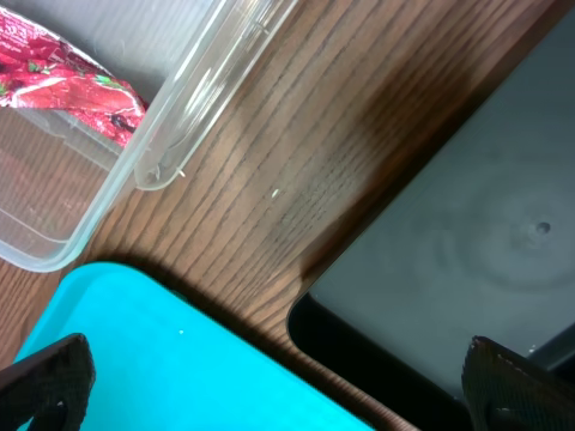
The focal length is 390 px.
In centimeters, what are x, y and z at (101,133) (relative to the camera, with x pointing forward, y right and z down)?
(21.3, -10.4, -4.6)

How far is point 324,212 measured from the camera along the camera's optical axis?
23.9 centimetres

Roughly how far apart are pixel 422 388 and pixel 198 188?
208 mm

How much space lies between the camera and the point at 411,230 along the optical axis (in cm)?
23.4

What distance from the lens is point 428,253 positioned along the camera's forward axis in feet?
0.786

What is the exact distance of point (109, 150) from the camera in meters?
0.235

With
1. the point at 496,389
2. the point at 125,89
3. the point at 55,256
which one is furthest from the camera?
the point at 125,89

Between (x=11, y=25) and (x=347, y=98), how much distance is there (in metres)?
0.176

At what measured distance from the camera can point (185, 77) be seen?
0.387ft

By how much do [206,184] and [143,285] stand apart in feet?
0.299

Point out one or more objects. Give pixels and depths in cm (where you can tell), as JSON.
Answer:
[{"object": "wooden tabletop", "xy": [279, 143], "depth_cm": 22.6}, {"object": "clear rectangular plastic tub", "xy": [38, 228]}, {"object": "shallow black rectangular tray", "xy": [519, 228], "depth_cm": 22.8}, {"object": "red snack wrapper", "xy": [4, 60], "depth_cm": 18.8}]

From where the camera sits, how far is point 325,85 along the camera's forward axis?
0.211m

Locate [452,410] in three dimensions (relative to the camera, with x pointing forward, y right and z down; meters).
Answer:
(0.280, 0.117, 0.139)

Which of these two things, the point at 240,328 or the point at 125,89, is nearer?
the point at 125,89

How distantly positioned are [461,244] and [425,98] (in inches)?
3.53

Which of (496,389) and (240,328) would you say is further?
(240,328)

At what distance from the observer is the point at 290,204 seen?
0.785 feet

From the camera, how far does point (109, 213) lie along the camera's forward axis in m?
0.256
